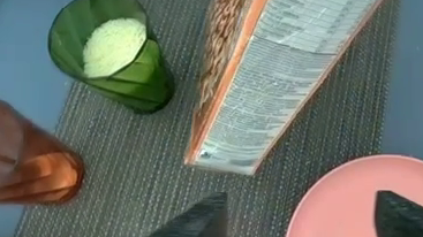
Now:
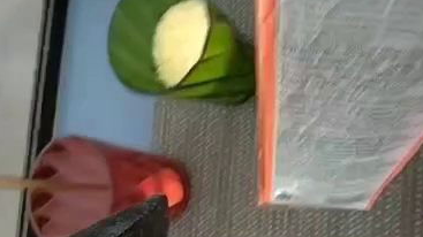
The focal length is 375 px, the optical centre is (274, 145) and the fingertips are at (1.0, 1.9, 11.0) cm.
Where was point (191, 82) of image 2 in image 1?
[121, 77]
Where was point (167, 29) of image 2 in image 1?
[104, 35]
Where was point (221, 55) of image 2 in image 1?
[148, 65]
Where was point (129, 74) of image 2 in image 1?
[61, 59]
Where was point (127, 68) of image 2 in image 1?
[59, 54]
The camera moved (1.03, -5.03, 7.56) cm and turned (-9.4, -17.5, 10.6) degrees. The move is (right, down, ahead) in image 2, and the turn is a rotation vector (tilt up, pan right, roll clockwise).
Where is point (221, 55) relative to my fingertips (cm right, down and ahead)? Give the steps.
In image 1: (148, 65)
Lens distortion: small
Without the rotation = (148, 65) rotated by (9.4, 17.5, -10.6) degrees = (246, 19)
Disparity in y = 19 − 55 = -36 px
Pixels from centre = 19 − 145 = -126 px
Depth = (focal length × move down − pixels from centre × move ahead) ÷ disparity = (375 × (-5.03) − (-126) × 7.56) ÷ (-36) = (-1886.25 − (-952.56)) ÷ (-36) = -933.69 ÷ (-36) = 25.9 cm
Right of the camera = (x − centre x) × depth ÷ focal length = (221 − 274) × 25.9 ÷ 375 = -3.7 cm
Down from the camera = (y − centre y) × depth ÷ focal length = (55 − 145) × 25.9 ÷ 375 = -6.2 cm
From the fingertips = (right, down, depth) − fingertips = (-3.7, -6.2, 25.9) − (1.0, 1.9, 11.0) = (-4.7, -8.1, 14.9) cm
Between the fingers? no
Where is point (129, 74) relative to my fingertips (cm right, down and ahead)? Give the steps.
In image 1: (61, 59)
Lens distortion: small
Without the rotation = (61, 59) rotated by (9.4, 17.5, -10.6) degrees = (172, 34)
Disparity in x = 172 − 129 = 43 px
Pixels from centre = 172 − 274 = -102 px
Depth = (focal length × move right − pixels from centre × move ahead) ÷ disparity = (375 × 1.03 − (-102) × 7.56) ÷ 43 = (386.25 − (-771.12)) ÷ 43 = 1157.37 ÷ 43 = 26.9 cm
Right of the camera = (x − centre x) × depth ÷ focal length = (129 − 274) × 26.9 ÷ 375 = -10.4 cm
Down from the camera = (y − centre y) × depth ÷ focal length = (74 − 145) × 26.9 ÷ 375 = -5.1 cm
From the fingertips = (right, down, depth) − fingertips = (-10.4, -5.1, 26.9) − (1.0, 1.9, 11.0) = (-11.4, -7.0, 15.9) cm
Between the fingers? no
